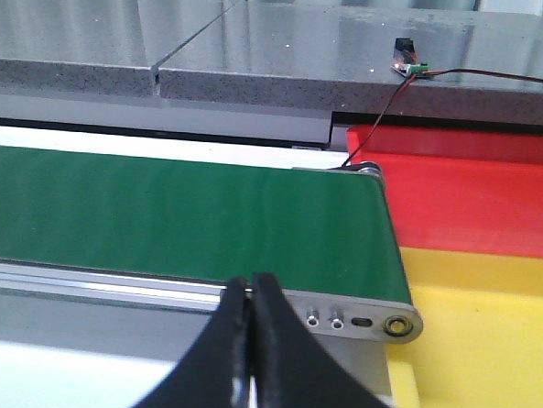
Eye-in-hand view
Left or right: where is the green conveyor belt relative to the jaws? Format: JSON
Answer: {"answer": "left"}
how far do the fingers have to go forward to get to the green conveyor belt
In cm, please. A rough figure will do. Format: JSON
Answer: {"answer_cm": 19}
